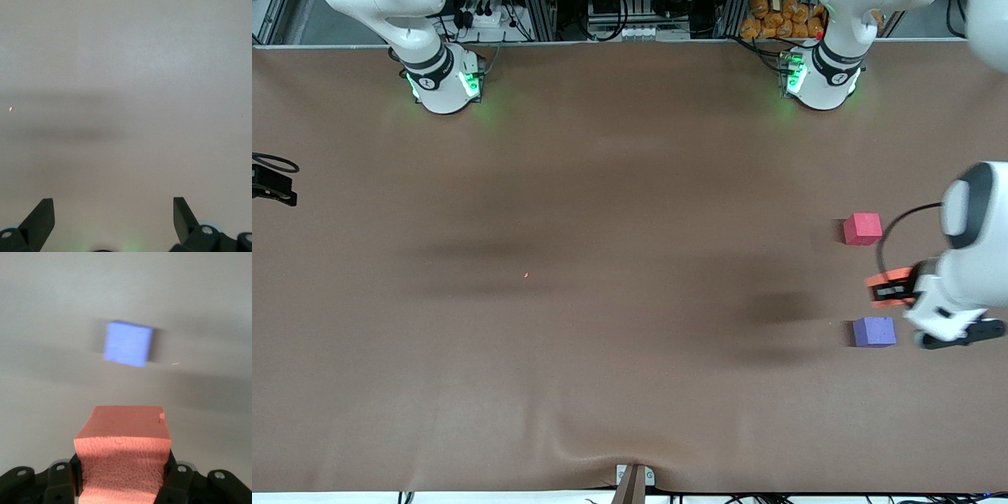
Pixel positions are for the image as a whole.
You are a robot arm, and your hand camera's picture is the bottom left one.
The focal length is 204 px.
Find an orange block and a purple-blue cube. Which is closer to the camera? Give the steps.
Orange block: at (123, 451), depth ≈ 11.8 cm
Purple-blue cube: at (128, 344), depth ≈ 30.7 cm
Depths: 11.8 < 30.7
Closer to the camera: orange block
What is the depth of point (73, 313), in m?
0.360
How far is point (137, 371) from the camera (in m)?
0.380
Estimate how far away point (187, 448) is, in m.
0.418
